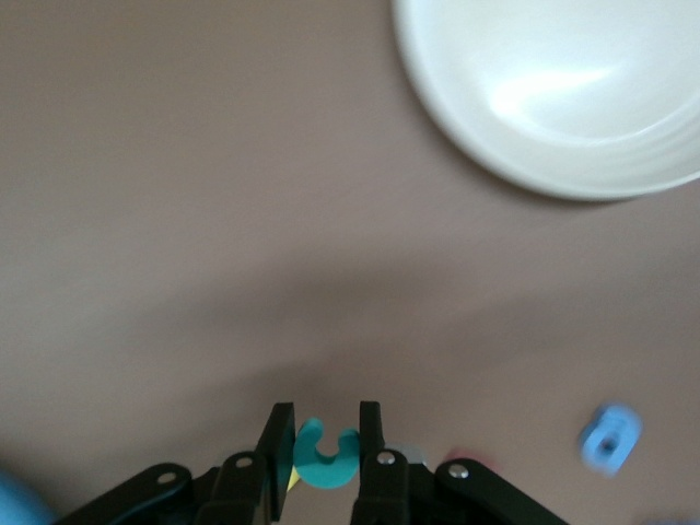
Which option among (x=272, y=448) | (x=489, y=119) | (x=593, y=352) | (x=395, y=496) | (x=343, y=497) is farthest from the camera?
(x=343, y=497)

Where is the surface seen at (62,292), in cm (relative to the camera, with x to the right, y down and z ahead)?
(-18.3, 1.6, 26.5)

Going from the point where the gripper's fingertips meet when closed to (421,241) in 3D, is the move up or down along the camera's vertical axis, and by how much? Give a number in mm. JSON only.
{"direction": "up", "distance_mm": 77}

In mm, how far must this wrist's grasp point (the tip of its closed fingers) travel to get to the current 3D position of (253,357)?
107

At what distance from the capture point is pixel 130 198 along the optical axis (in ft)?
0.829

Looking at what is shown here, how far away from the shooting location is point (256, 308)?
0.254m

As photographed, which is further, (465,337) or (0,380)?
(0,380)

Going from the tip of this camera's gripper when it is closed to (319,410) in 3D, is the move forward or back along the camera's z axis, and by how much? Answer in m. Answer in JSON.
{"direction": "forward", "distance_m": 0.094}

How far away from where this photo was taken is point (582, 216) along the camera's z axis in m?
0.231

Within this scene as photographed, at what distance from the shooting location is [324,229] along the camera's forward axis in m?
0.244

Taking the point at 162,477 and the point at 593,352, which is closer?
the point at 162,477

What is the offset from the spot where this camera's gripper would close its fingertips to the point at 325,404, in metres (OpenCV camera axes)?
(-0.007, 0.021, 0.093)

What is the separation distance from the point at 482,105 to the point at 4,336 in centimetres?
32.5

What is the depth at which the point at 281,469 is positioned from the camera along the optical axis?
13.4cm

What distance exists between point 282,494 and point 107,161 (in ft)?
0.714

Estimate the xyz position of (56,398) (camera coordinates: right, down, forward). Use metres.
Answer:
(-0.195, 0.086, 0.275)

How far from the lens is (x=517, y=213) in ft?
0.766

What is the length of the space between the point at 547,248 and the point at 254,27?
0.204m

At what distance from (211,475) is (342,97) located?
19.4 centimetres

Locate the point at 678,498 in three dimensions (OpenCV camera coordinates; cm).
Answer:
(18.8, 13.3, 24.4)

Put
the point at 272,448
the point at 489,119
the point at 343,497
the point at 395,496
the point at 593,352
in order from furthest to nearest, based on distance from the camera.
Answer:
the point at 343,497 → the point at 593,352 → the point at 489,119 → the point at 272,448 → the point at 395,496

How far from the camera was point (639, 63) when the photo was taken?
8.43 inches

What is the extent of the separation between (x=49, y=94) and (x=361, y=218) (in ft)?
0.653

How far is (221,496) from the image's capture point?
98mm

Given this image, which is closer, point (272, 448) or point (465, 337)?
point (272, 448)

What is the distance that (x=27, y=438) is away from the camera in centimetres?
28.1

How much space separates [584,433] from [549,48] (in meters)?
0.214
